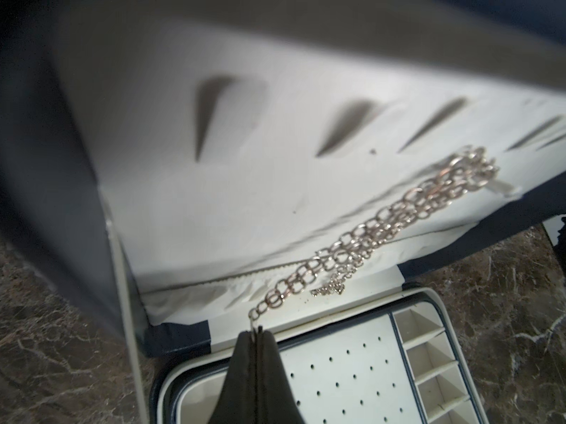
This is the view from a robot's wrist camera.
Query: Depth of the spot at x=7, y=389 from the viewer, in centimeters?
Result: Roughly 13.6 cm from the viewpoint.
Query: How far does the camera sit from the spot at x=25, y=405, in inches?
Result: That's 5.4 in.
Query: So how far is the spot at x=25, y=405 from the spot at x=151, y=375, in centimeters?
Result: I'd say 7.5 cm.
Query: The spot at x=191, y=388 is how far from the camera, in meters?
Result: Maybe 0.133 m.
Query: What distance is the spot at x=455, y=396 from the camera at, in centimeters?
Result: 20.2 cm.
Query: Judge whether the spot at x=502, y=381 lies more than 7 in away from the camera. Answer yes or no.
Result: yes
